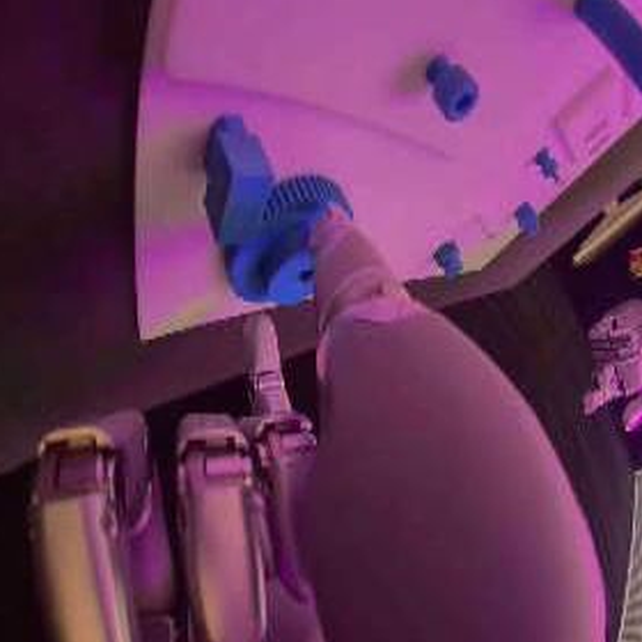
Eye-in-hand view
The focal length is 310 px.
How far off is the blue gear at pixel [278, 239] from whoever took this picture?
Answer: 12.6 centimetres
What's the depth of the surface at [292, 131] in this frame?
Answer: 10.1 centimetres
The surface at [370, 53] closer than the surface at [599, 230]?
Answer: Yes
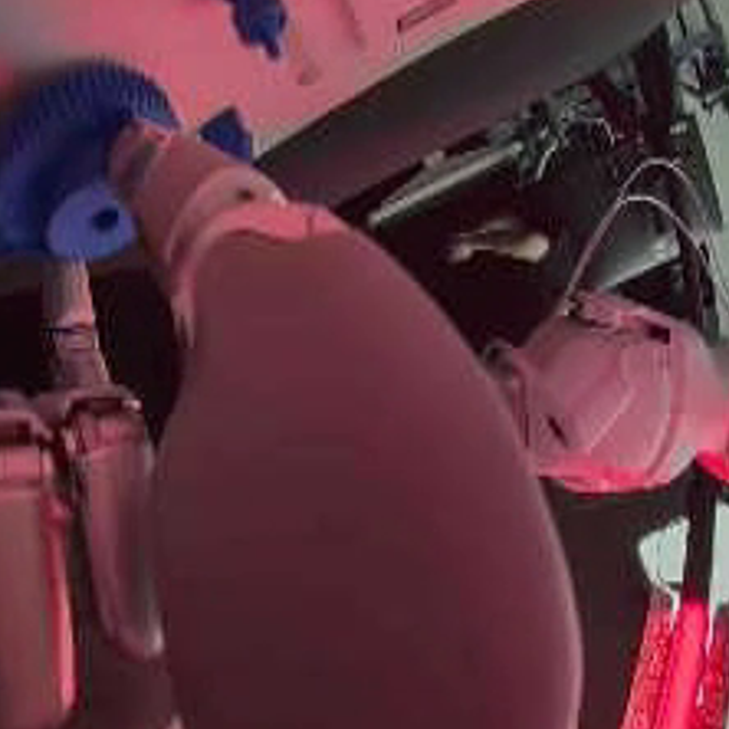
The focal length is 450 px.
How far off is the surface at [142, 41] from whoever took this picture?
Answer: 9.7 centimetres
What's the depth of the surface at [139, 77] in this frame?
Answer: 10.5 centimetres
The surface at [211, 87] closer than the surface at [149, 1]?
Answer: No
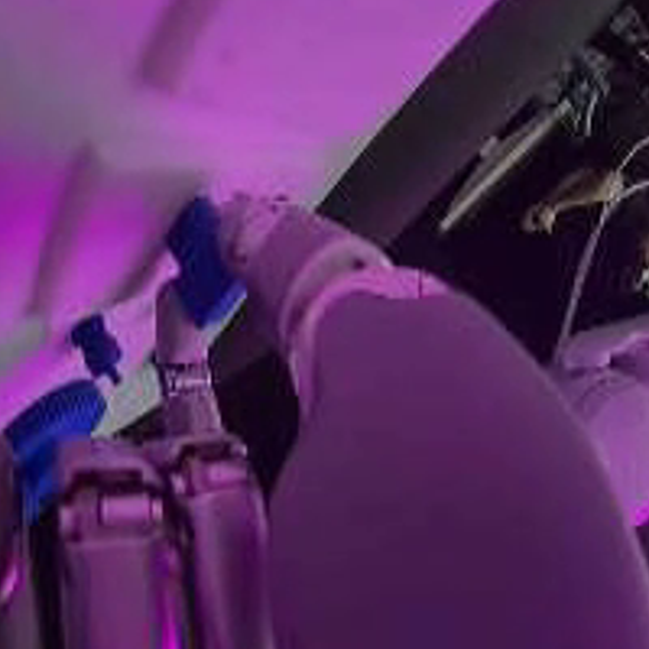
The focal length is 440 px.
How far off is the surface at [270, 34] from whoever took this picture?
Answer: 9.5 centimetres
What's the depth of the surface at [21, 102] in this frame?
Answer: 6.1 centimetres
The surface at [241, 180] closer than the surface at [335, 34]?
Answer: No
